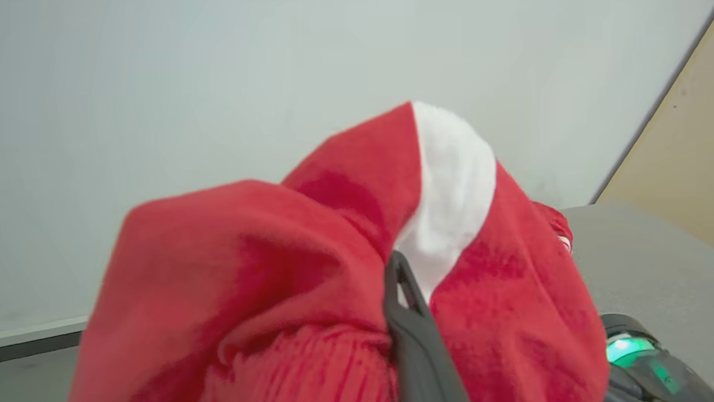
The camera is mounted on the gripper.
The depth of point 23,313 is 0.58 metres.
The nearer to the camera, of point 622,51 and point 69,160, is point 69,160.
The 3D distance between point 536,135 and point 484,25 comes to 0.45 metres.
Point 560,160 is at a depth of 1.23 metres.
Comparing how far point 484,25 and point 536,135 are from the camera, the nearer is point 484,25.
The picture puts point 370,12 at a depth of 0.63 metres.
